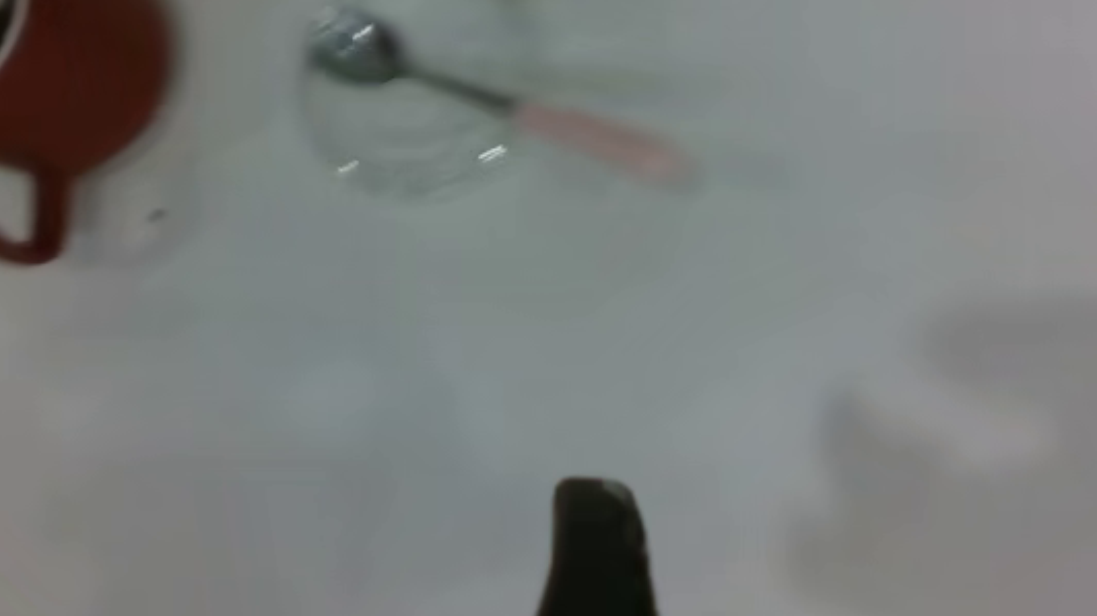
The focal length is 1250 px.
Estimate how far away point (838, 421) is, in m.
0.38
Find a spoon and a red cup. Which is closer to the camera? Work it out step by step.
Spoon: pixel (357, 48), depth ≈ 44.5 cm
Red cup: pixel (40, 23), depth ≈ 39.0 cm
Depths: 39.0 < 44.5
Closer to the camera: red cup
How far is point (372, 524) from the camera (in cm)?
42.8
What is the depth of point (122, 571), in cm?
45.7
